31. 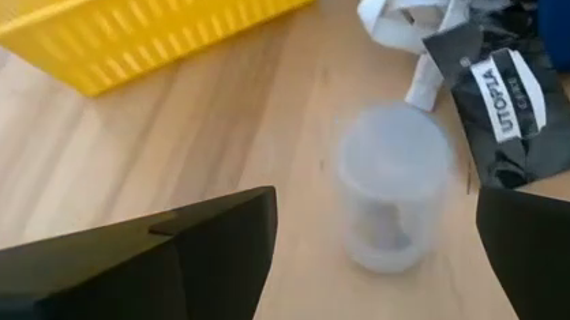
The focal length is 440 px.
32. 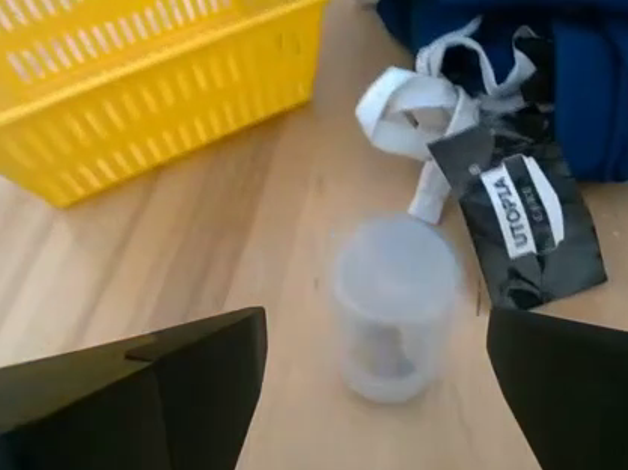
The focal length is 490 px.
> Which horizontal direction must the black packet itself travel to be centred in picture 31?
left
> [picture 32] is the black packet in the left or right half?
right
